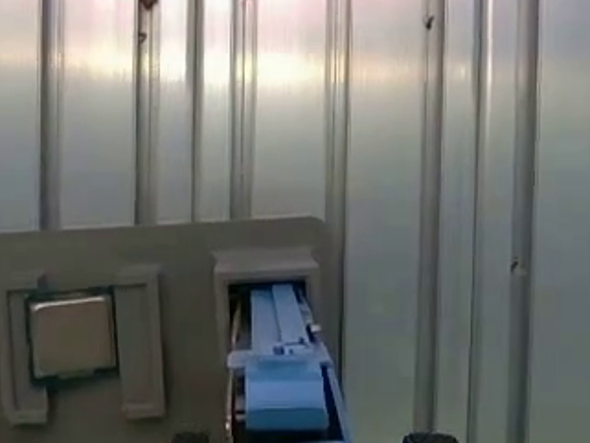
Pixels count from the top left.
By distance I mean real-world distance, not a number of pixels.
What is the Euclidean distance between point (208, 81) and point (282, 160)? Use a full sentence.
Point (208, 81) and point (282, 160) are 0.045 m apart.
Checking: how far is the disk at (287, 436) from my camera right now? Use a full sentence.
From the lens, the disk at (287, 436) is about 0.153 m away.
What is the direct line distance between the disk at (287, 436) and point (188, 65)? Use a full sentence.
Point (188, 65) lies at a distance from the disk at (287, 436) of about 0.187 m.
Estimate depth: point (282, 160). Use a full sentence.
Point (282, 160) has a depth from the camera of 0.304 m.
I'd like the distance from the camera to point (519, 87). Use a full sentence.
The distance between the lens and point (519, 87) is 0.311 m.
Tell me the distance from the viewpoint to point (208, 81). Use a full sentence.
The depth at point (208, 81) is 0.300 m.
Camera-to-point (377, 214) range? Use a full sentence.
Point (377, 214) lies at roughly 0.309 m from the camera.
